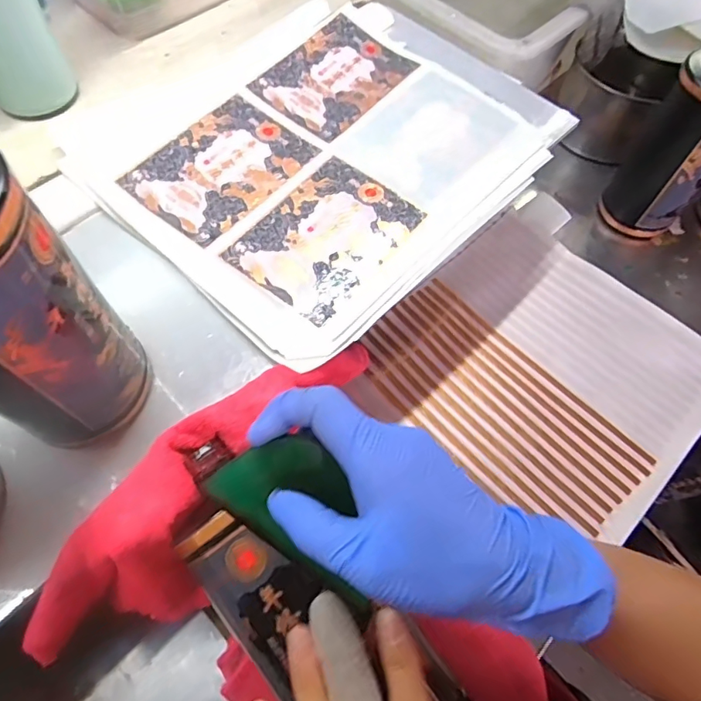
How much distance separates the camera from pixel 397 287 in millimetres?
353

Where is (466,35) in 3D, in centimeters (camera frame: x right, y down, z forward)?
(11.6, -31.8, 49.9)

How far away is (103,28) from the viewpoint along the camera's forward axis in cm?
46.3

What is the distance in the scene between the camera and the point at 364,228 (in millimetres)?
373

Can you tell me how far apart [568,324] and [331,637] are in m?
0.384

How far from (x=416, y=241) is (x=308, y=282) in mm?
89

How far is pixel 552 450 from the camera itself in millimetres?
431

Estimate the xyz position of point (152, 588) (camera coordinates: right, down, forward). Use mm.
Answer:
(-111, 133, 280)

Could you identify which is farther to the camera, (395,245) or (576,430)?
(576,430)

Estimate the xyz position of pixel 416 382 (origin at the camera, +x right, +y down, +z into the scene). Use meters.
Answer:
(0.060, 0.029, 0.455)

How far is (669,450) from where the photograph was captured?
0.432 m

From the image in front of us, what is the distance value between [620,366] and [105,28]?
58.0 centimetres

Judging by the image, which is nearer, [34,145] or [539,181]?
[34,145]

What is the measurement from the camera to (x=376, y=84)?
0.447 m

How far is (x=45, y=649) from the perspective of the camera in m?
0.278

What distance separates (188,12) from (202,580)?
50.5 cm

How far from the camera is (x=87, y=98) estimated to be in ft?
1.362

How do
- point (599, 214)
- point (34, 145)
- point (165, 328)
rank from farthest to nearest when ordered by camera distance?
point (599, 214) → point (34, 145) → point (165, 328)

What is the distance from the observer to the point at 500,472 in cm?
42.0

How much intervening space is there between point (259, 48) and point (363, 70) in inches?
3.84

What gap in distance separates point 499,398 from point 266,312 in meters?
0.235

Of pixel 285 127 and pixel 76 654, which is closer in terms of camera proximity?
pixel 76 654

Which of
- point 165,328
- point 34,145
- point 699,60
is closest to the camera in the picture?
point 165,328
